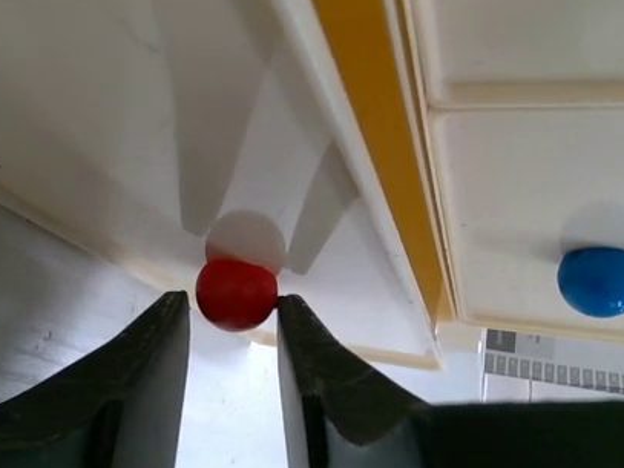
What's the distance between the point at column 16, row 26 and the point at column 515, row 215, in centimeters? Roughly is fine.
about 11 centimeters
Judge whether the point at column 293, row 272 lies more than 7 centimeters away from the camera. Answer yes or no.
yes
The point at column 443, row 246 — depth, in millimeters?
about 159 millimeters
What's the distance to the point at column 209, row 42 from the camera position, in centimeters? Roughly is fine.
about 6 centimeters
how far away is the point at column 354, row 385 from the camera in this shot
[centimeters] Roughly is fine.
about 9 centimeters
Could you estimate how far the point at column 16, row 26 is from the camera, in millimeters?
about 62 millimeters
